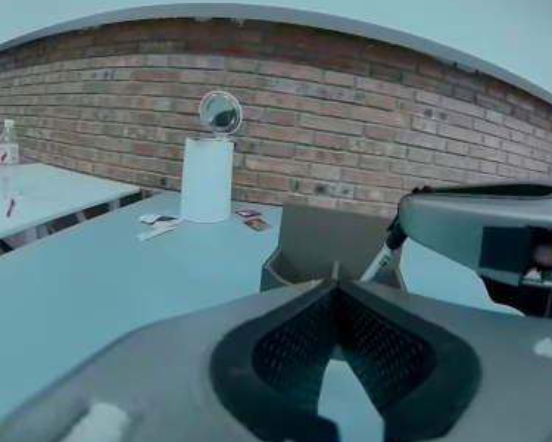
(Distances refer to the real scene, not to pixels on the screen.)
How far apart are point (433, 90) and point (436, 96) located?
0.03 metres

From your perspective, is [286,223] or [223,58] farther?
[223,58]

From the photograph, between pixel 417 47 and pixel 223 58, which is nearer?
pixel 417 47

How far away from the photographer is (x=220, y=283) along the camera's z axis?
36.5cm

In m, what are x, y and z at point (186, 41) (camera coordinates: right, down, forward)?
(-0.372, -0.631, 0.662)

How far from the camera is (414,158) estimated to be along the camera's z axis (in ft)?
2.22

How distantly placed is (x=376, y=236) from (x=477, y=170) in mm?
816

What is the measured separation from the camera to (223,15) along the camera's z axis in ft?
1.88

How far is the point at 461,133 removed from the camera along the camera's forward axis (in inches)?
24.19

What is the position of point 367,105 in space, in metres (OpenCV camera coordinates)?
(0.303, -0.396, 0.647)

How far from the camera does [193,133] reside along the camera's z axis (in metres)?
0.76

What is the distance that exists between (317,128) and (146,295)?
652 millimetres

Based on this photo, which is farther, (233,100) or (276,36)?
(276,36)

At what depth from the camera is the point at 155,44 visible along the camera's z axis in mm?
678

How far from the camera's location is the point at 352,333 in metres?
0.10

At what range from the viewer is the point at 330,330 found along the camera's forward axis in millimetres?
104

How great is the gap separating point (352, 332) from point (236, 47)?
0.87 m

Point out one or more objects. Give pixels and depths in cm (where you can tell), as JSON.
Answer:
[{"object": "pen", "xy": [379, 261]}, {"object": "holder", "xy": [318, 242], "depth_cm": 27.0}]
